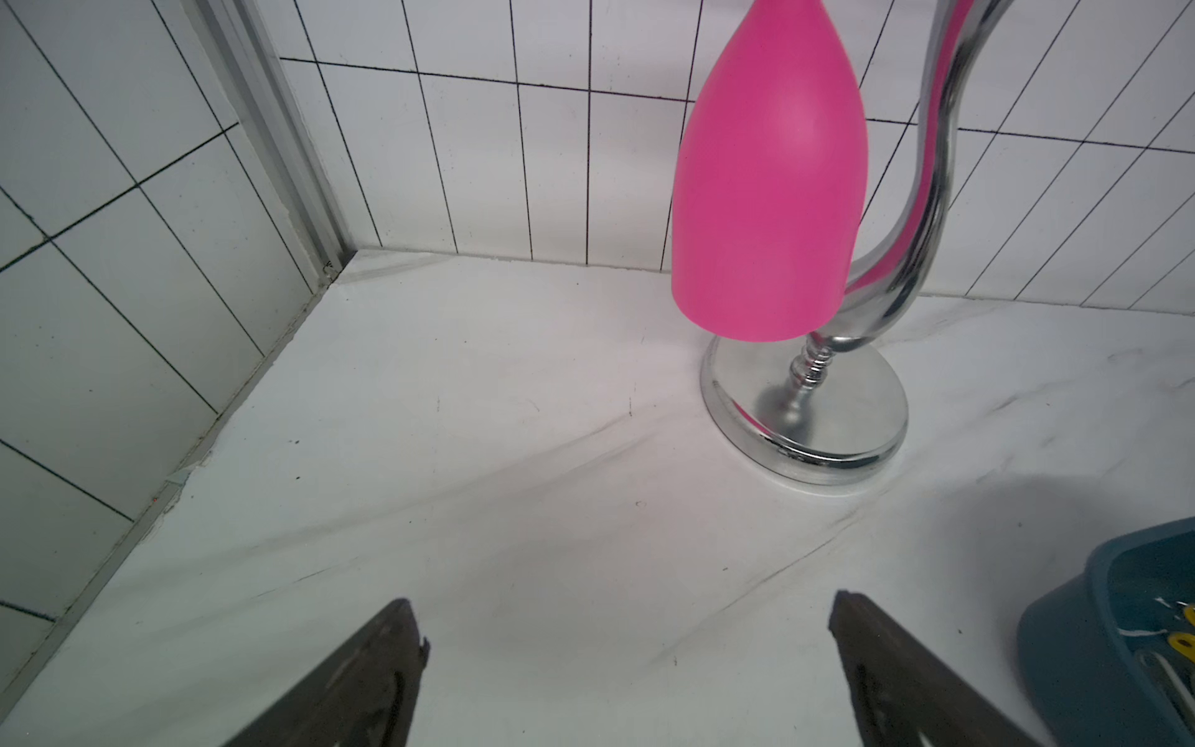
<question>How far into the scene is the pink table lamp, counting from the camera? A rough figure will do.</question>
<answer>approximately 149 millimeters</answer>
